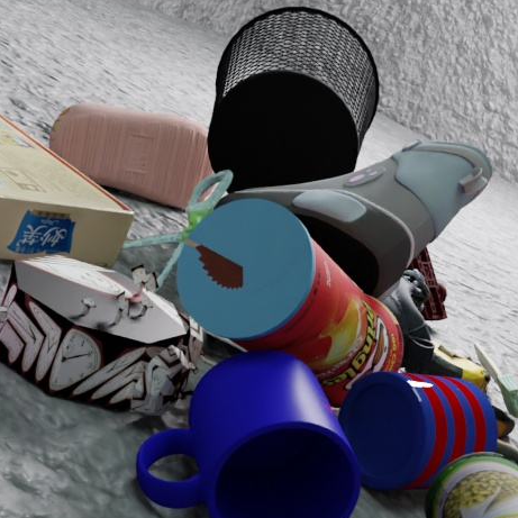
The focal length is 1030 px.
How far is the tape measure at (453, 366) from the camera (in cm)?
90.3
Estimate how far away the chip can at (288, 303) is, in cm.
66.4
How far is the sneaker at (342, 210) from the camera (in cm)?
86.6
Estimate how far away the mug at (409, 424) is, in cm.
68.8
